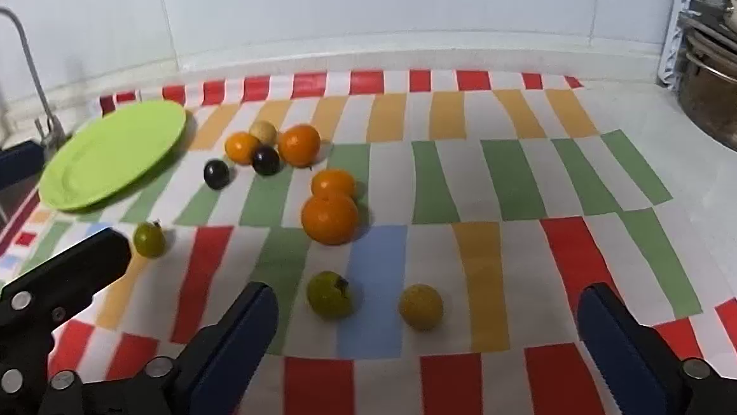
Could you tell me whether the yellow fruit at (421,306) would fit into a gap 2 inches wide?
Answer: Yes
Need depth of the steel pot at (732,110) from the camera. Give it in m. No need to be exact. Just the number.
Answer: 0.36
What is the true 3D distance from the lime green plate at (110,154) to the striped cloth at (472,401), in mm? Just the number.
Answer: 469
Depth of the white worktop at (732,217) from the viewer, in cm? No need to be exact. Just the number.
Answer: 29
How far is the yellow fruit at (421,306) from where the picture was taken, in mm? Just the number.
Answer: 213
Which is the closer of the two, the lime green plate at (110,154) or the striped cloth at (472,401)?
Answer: striped cloth
